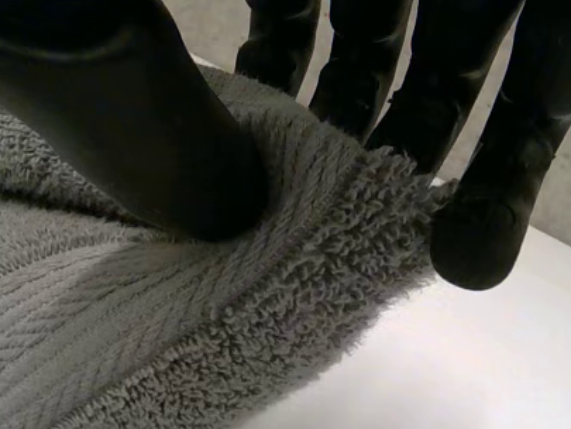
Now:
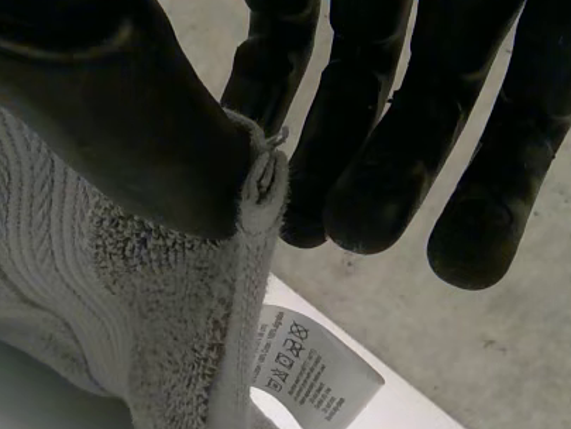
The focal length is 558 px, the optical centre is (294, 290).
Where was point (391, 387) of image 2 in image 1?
[569, 259]
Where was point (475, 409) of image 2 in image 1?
out of view
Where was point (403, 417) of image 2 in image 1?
out of view
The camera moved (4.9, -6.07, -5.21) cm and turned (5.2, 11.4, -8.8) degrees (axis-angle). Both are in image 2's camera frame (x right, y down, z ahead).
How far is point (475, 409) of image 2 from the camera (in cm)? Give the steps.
Same point in image 1: out of view, so can't triangulate
Depth by eye ≈ 70.0 cm
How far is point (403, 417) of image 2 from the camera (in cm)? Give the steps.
Same point in image 1: out of view, so can't triangulate
Depth by eye ≈ 62.6 cm
